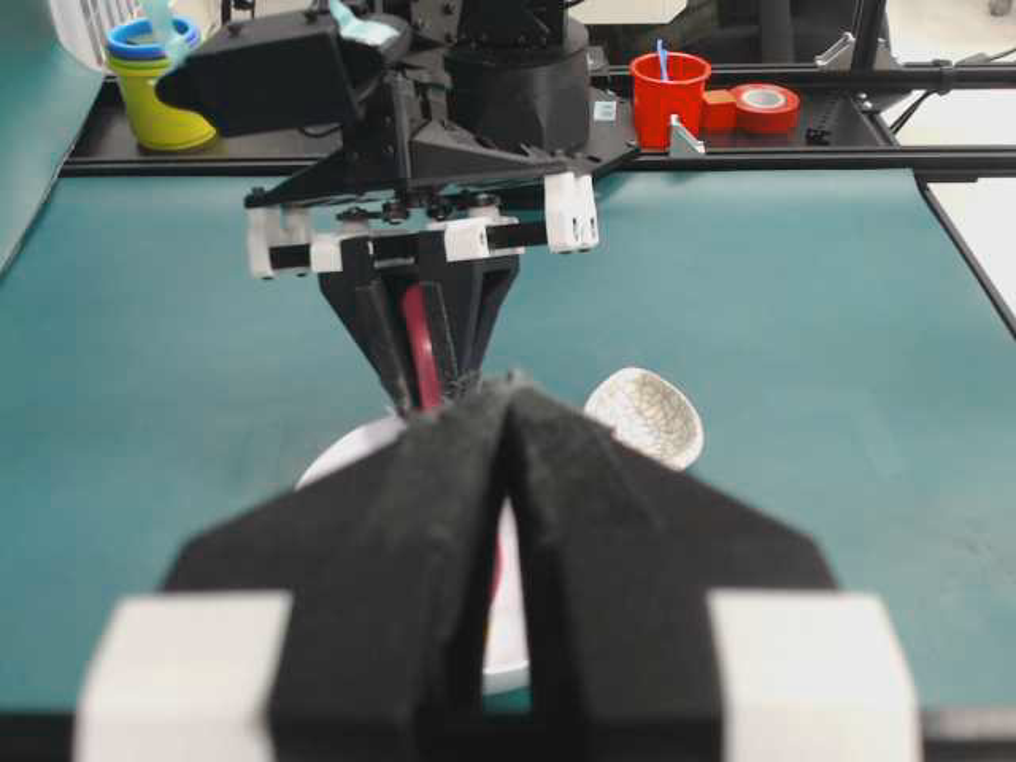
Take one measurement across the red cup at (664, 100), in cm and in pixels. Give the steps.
Real size ~ 5.8 cm
Edge pixels: (634, 100), (702, 100)
Apparent size = 702 - 634 = 68 px
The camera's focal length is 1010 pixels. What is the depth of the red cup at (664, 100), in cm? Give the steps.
Depth = focal length * real size / apparent size = 1010 * 5.8 / 68 = 86.1 cm
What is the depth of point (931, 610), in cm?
46.5
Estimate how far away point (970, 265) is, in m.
0.715
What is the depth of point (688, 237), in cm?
75.6
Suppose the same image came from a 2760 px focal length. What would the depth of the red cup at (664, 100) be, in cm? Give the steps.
Depth = focal length * real size / apparent size = 2760 * 5.8 / 68 = 235.4 cm
